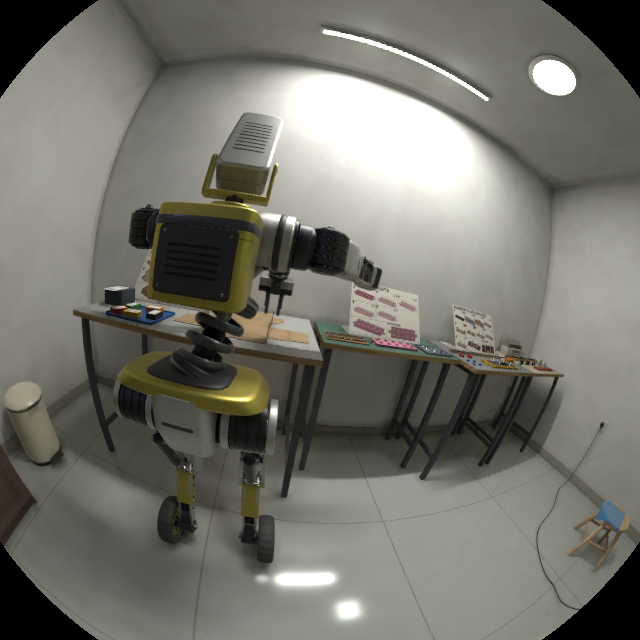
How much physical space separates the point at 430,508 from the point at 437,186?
1.934 m

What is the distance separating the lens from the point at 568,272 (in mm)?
1256

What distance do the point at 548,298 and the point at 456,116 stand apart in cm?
183.9

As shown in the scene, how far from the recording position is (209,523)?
646mm

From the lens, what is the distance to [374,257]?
128.5 centimetres

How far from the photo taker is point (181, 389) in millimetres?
309

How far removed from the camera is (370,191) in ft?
3.931

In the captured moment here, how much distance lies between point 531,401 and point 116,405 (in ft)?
9.174

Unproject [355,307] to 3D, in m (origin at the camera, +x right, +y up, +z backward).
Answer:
(0.182, 0.064, -1.194)

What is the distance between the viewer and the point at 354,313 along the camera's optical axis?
1.182 meters

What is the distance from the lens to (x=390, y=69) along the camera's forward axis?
2.883 ft

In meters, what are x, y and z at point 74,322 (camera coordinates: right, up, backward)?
(-1.631, -0.017, -0.944)

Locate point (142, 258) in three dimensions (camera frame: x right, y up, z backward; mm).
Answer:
(-1081, 375, -1111)

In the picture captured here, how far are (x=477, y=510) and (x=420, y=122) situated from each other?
8.181 ft

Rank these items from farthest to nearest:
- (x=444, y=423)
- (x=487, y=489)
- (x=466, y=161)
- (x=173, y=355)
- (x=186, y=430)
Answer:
(x=444, y=423) > (x=466, y=161) > (x=487, y=489) > (x=173, y=355) > (x=186, y=430)

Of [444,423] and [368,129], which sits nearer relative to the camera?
[368,129]

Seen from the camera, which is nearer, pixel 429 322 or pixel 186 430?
pixel 186 430

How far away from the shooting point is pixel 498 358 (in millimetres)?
1252

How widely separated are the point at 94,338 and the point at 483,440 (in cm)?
295.3

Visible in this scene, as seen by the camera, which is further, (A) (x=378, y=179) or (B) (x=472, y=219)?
(B) (x=472, y=219)

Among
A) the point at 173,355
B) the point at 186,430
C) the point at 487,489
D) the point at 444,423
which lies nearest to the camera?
the point at 186,430

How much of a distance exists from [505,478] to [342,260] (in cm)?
189.0

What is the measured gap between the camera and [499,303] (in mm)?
1470
